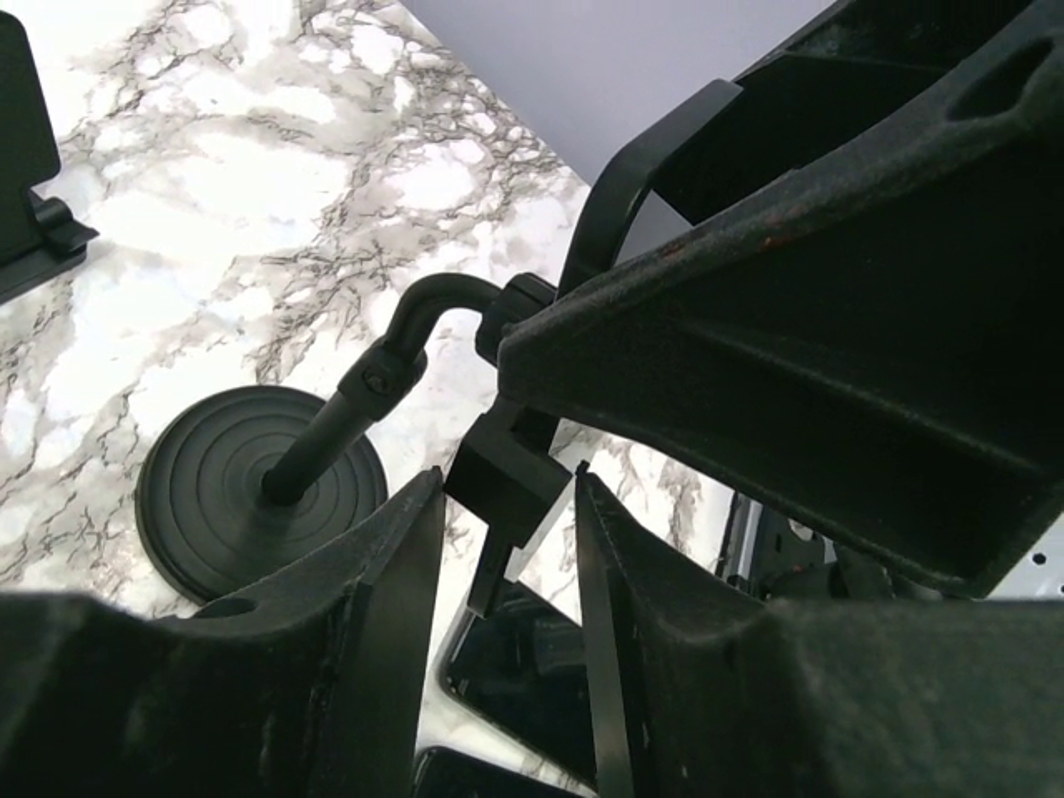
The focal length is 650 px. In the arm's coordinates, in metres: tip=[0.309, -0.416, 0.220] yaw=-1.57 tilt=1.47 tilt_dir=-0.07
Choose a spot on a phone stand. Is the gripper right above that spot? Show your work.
Phone stand: pixel (250, 492)
Going straight down, the gripper lands at: (508, 488)
Offset right in the image ≈ -0.028 m
Offset up in the image ≈ 0.063 m
Image right, in the arm's axes = (cos(yaw), sin(yaw)) = (cos(-1.57), sin(-1.57)) = (0.001, -1.000)
Image up, in the arm's axes = (-sin(yaw), cos(yaw)) = (1.000, 0.001)
Move = offset right · image right + offset up · image up = -0.028 · (0.001, -1.000) + 0.063 · (1.000, 0.001) = (0.063, 0.028) m
Target = tip + move = (0.309, -0.416) + (0.063, 0.028) = (0.372, -0.388) m
Distance to move = √(0.063² + 0.028²) = 0.069 m
Lined up (within 0.02 m)? 0.069 ≥ 0.02, so no
